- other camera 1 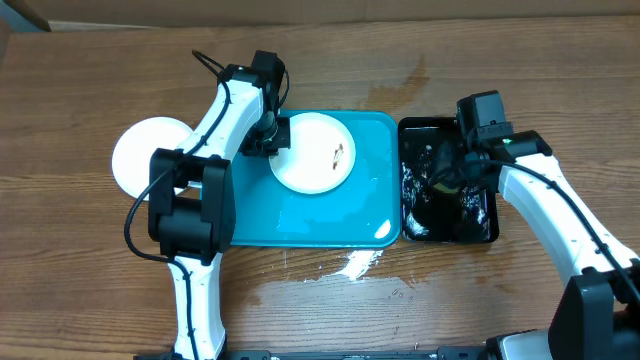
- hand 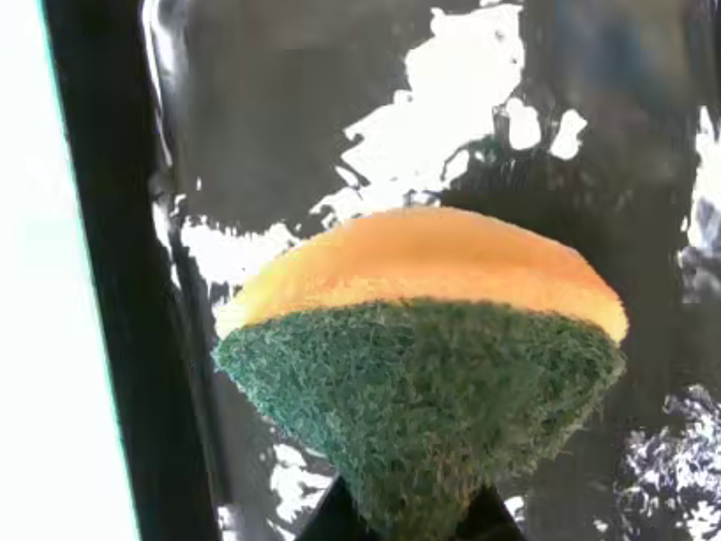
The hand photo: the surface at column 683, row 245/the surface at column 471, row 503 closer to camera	The surface at column 471, row 503
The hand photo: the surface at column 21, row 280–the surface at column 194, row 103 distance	9.1 cm
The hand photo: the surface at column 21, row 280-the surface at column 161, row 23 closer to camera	The surface at column 161, row 23
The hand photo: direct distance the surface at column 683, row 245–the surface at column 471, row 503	12.8 cm
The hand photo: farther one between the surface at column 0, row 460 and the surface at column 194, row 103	The surface at column 0, row 460
